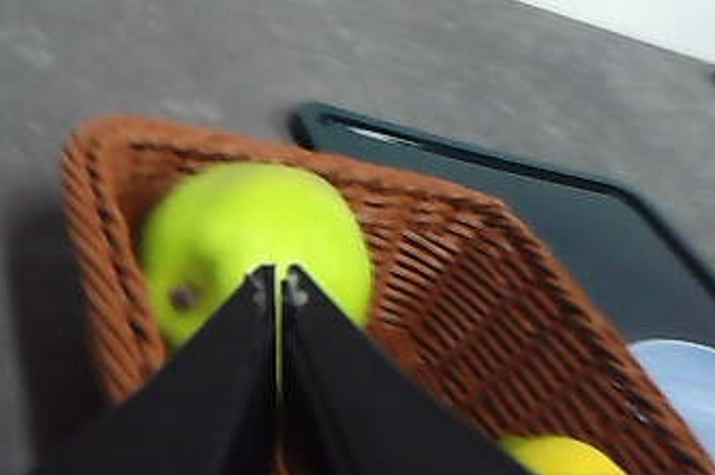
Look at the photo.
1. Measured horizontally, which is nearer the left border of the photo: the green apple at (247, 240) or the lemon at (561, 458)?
The green apple
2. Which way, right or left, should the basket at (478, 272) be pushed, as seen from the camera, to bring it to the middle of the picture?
Left
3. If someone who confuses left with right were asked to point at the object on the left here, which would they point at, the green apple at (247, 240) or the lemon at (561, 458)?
The lemon
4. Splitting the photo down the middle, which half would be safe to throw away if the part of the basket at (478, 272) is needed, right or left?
Left
